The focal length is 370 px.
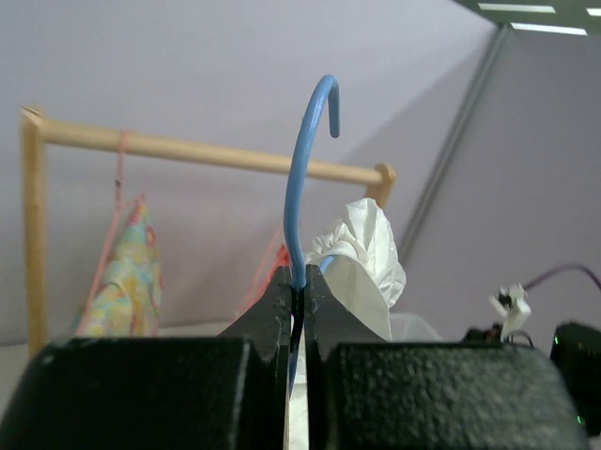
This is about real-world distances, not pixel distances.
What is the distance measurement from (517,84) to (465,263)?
19.39 inches

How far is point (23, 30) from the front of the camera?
531 mm

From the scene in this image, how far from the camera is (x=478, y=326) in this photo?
1010 mm

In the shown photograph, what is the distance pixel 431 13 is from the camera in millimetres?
839

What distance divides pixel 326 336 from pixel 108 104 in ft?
2.279

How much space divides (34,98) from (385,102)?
0.725 m

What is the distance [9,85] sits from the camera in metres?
0.556

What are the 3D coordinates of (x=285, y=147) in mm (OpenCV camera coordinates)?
(-43, -188, 841)

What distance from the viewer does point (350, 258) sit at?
20.8 cm

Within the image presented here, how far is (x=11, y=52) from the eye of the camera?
1.762ft

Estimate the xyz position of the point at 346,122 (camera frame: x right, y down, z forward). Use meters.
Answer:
(0.100, -0.260, 0.885)

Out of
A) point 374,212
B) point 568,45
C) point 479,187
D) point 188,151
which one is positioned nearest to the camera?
point 374,212

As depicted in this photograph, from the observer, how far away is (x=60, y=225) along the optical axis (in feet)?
2.283

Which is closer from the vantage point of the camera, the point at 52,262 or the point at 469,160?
the point at 52,262

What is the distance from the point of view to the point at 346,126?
89.0 centimetres

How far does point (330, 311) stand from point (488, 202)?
1.029 metres

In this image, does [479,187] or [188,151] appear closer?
[188,151]

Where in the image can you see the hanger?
(300, 179)
